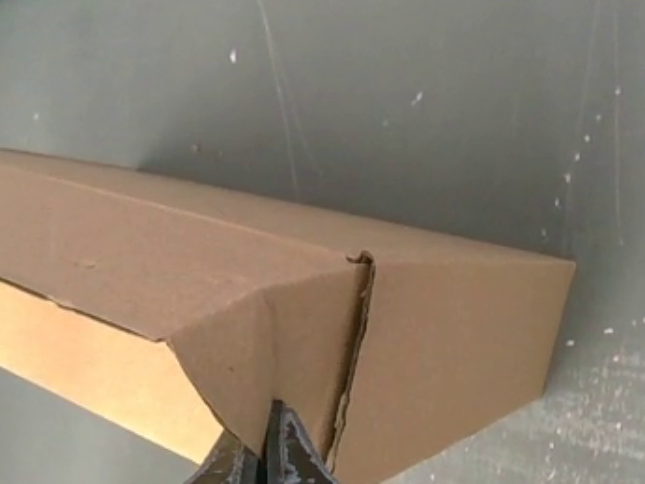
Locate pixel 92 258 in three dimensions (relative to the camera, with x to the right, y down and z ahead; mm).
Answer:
(-53, 4, 168)

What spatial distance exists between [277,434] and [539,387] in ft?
0.693

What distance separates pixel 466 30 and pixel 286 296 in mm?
224

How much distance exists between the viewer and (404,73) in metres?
0.352

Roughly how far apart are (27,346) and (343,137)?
0.206 meters

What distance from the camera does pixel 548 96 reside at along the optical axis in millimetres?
318

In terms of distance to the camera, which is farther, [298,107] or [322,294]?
[298,107]

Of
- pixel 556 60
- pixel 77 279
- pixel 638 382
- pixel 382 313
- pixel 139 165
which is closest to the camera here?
pixel 77 279

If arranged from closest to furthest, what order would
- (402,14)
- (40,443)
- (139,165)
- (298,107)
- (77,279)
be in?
(77,279)
(402,14)
(298,107)
(139,165)
(40,443)

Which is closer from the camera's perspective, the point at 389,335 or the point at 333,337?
the point at 333,337

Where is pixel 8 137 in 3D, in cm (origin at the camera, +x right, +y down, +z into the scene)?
(-21.9, -7.3, 50.9)

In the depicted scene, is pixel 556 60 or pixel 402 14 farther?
pixel 402 14

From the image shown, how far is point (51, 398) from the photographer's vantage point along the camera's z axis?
1.586 ft

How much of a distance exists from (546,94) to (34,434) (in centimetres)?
39.5

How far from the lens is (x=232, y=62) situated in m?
0.405

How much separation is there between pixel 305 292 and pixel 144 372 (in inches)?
1.85

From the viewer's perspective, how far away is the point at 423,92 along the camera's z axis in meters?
0.347

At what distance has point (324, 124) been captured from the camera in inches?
14.75

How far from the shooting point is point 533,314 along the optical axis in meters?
0.279

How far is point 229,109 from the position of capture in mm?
406

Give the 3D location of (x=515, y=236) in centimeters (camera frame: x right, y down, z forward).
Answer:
(8.3, -0.2, 32.3)

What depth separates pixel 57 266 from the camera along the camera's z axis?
0.165 metres

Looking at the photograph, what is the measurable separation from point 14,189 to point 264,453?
13.6cm
